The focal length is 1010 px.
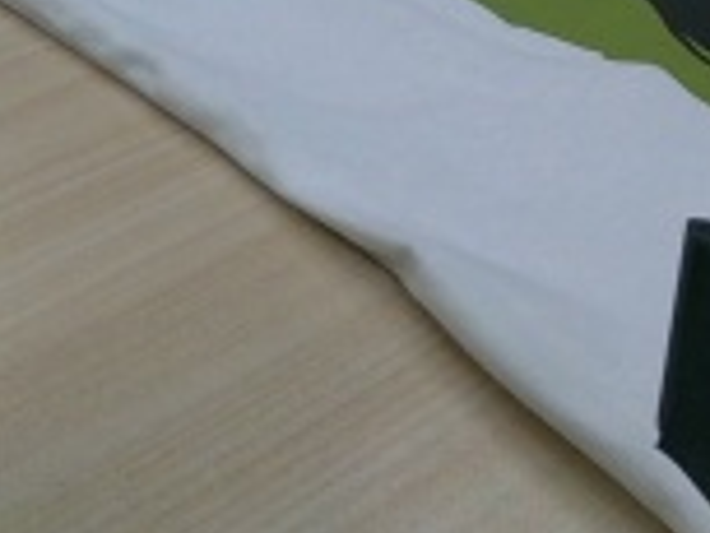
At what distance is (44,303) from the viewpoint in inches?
6.60

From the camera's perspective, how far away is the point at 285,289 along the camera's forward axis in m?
0.172

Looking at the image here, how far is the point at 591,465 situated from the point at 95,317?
81mm

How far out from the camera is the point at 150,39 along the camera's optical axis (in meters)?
0.218

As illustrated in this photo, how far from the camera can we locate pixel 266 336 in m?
0.165

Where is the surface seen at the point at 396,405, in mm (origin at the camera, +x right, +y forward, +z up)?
(6, 156, -21)

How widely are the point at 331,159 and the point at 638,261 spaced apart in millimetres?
58

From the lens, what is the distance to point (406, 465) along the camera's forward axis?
5.84 inches

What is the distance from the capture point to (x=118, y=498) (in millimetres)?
142

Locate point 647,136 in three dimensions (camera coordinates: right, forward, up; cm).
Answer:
(5.6, 20.1, 2.5)

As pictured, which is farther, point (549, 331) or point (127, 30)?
point (127, 30)

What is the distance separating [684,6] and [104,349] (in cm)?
15.6

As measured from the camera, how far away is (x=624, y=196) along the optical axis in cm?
18.8

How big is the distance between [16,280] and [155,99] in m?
0.056

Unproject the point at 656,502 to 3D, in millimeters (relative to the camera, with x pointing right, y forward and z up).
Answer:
(40, 144, -32)

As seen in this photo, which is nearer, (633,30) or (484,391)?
(484,391)

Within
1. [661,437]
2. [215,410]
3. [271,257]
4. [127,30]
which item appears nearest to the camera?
[661,437]

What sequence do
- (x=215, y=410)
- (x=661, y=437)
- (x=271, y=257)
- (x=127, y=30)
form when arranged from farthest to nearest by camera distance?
(x=127, y=30)
(x=271, y=257)
(x=215, y=410)
(x=661, y=437)

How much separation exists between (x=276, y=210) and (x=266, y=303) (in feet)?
0.077

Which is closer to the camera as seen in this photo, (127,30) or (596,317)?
(596,317)

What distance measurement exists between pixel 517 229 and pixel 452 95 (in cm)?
4.2

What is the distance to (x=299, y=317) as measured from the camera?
0.550 ft

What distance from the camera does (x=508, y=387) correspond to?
159 mm
